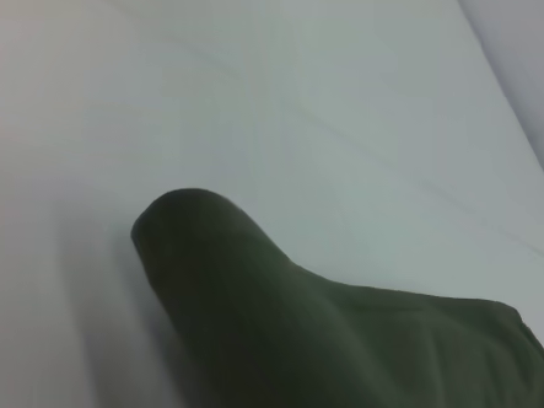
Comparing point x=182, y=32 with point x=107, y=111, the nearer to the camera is point x=107, y=111.
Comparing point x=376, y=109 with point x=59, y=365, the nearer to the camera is point x=59, y=365.
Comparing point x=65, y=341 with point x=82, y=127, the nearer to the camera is point x=65, y=341.
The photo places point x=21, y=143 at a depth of 9.5 inches.
